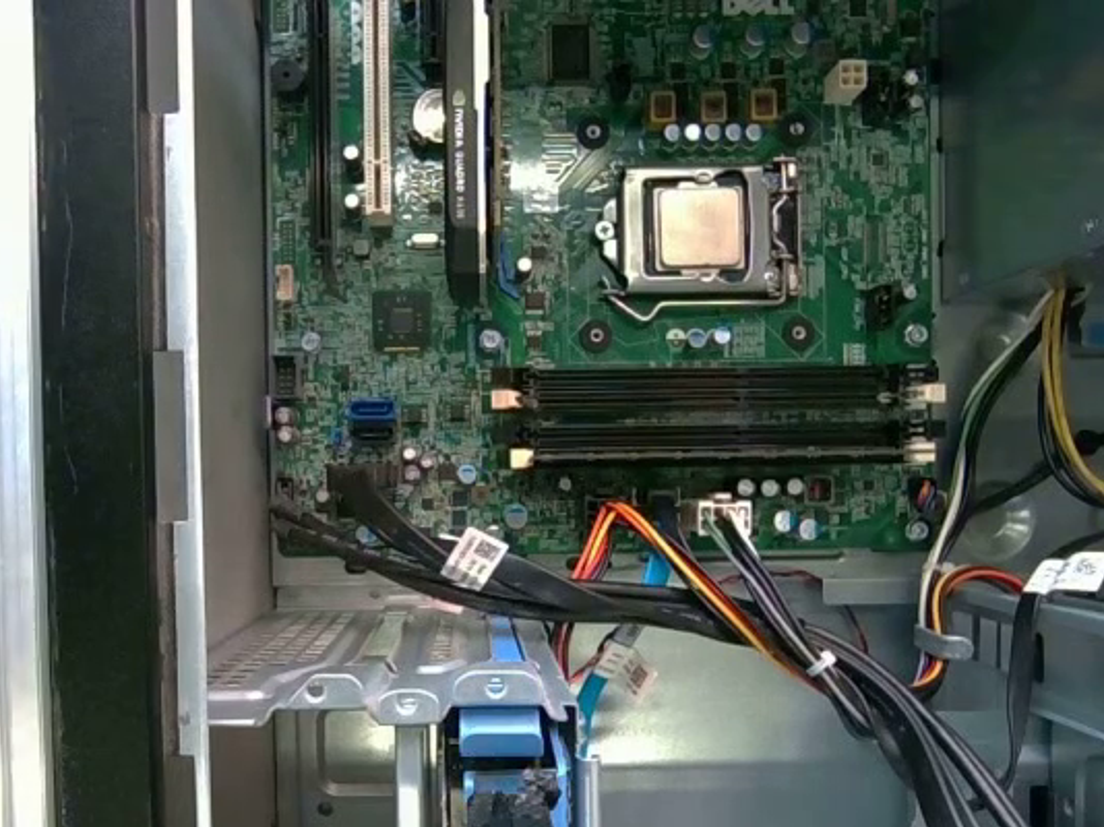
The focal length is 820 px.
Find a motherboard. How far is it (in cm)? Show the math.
Location: (604, 253)
Edge pixels: (271, 277), (931, 277)
Span in pixels = 931 - 271 = 660 px
True span ≈ 24.3 cm
Depth = focal length * true span / span in pixels = 820 * 24.3 / 660 = 30.2 cm
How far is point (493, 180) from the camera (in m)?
0.235
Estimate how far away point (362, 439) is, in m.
0.293
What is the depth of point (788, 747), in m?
0.322
